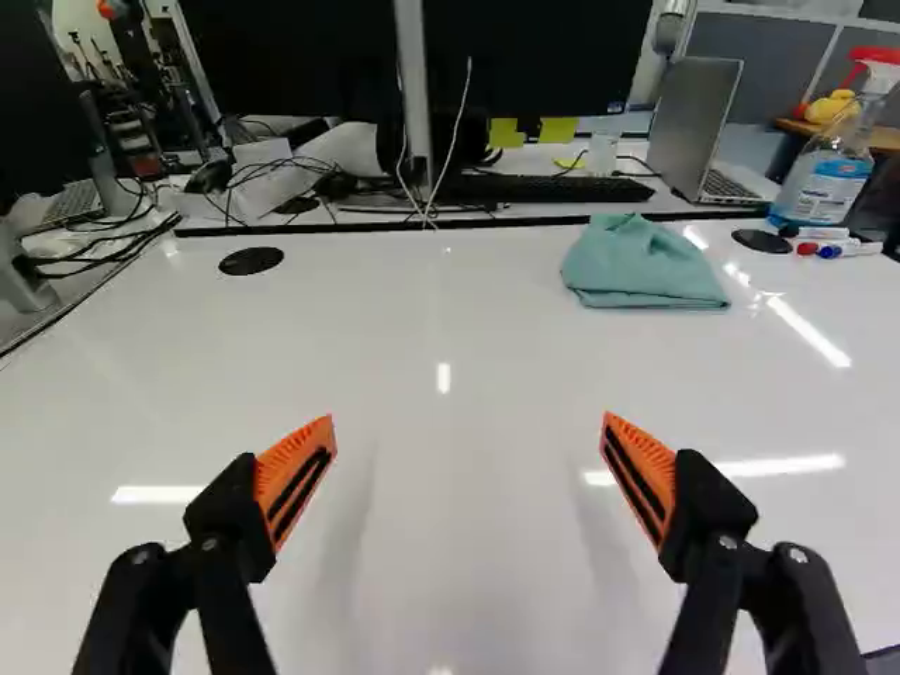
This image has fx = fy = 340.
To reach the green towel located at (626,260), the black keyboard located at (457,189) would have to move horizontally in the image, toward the right.
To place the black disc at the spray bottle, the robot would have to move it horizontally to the right in the image.
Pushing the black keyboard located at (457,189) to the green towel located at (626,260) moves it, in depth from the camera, closer
